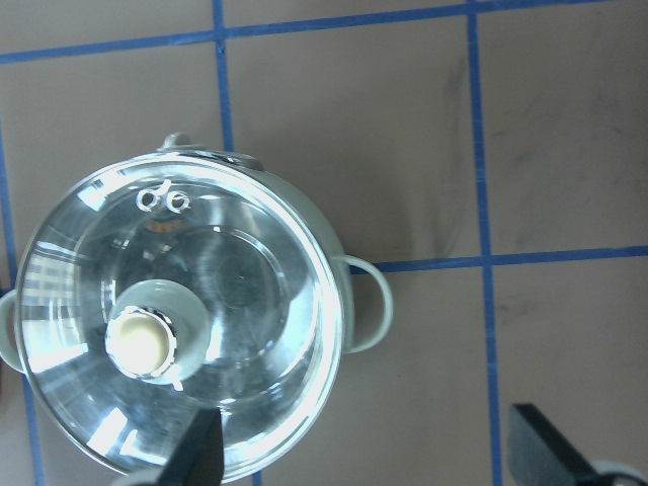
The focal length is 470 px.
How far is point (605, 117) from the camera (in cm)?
43.5
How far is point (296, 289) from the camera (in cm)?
42.0
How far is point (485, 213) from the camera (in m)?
0.45
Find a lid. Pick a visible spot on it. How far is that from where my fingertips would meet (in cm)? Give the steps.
Where the fingertips would meet: pixel (361, 415), depth ≈ 16.0 cm
Lid: pixel (178, 294), depth ≈ 30.5 cm
Forward = object depth - fingertip depth = 30.5 - 16.0 = 14.5 cm
Right of the fingertips ≈ -11.0 cm
Down from the fingertips ≈ -2.5 cm
Total distance = sqrt(forward^2 + right^2 + down^2) = sqrt(14.5^2 + (-11.0)^2 + (-2.5)^2) = 18.4 cm
